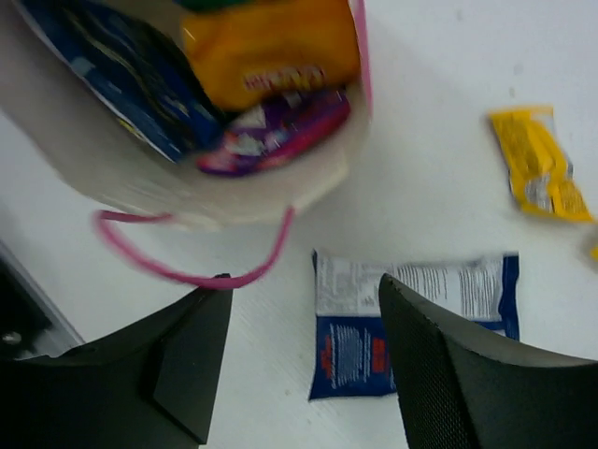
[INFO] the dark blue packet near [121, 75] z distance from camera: 10.2 inches
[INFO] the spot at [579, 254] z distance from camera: 13.0 inches
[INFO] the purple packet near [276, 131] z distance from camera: 11.7 inches
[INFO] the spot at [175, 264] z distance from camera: 15.6 inches
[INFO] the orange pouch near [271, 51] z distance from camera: 10.4 inches
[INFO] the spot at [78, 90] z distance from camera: 9.7 inches
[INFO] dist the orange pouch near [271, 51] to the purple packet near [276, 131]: 2.3 inches
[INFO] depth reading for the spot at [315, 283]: 14.4 inches
